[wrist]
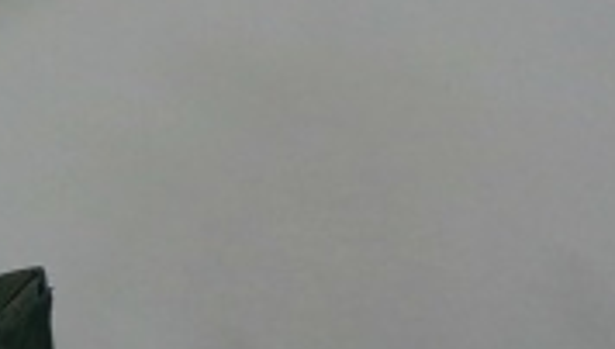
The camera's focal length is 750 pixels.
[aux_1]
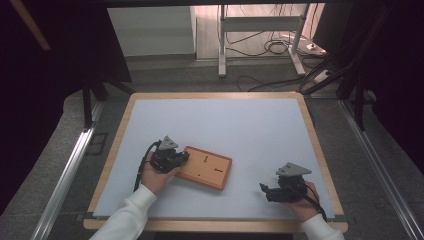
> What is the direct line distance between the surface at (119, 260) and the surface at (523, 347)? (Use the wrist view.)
about 7.4 cm
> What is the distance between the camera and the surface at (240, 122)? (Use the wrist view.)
about 15.7 cm
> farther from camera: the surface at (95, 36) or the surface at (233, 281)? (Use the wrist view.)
the surface at (95, 36)
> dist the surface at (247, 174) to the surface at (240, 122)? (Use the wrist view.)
about 1.3 cm
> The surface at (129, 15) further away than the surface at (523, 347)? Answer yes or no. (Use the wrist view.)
yes
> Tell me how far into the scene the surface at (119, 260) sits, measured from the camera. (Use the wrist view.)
about 13.7 cm
